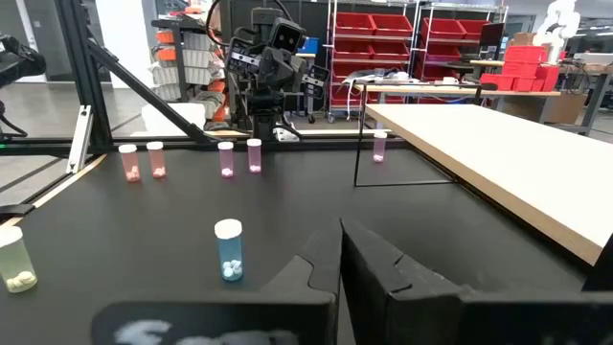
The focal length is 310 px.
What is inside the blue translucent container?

Small white pieces

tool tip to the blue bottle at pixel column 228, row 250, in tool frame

9.1 centimeters left, 12.6 centimeters down and 17.0 centimeters forward in the gripper frame.

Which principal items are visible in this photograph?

Several tinted bottles with white lids, a black gripper, a dark work surface, a pale board, robotic equipment and shelves of red bins are visible.

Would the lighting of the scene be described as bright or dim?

Bright

